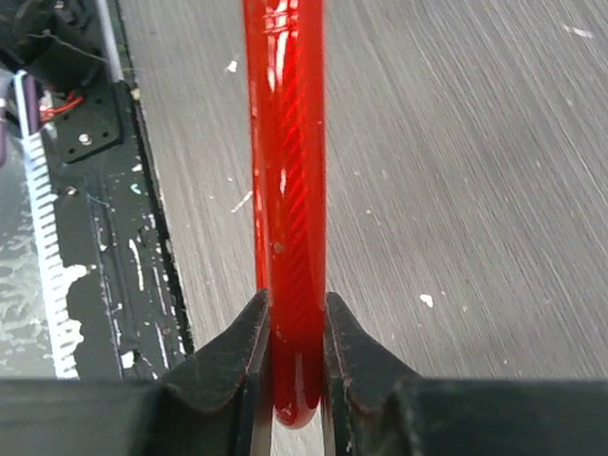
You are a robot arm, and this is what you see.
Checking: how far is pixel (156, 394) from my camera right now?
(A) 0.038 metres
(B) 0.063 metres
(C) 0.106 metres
A

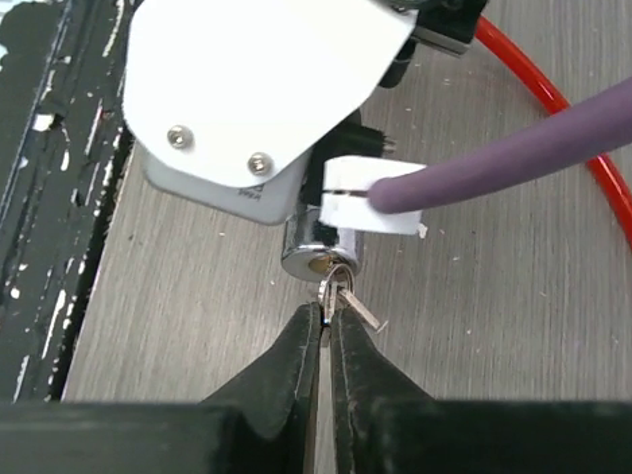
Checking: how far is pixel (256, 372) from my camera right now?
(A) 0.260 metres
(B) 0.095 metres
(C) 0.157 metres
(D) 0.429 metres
B

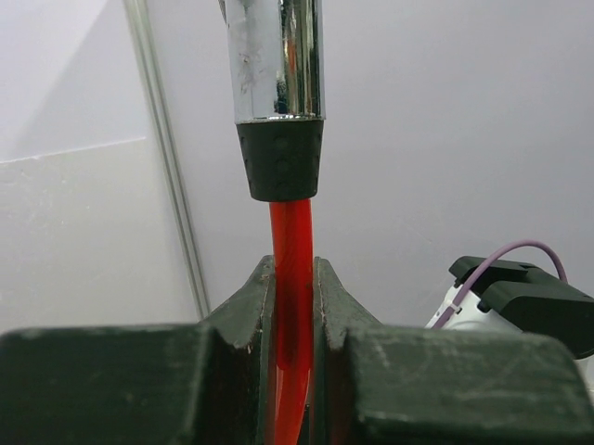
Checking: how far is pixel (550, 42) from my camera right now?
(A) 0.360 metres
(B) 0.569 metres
B

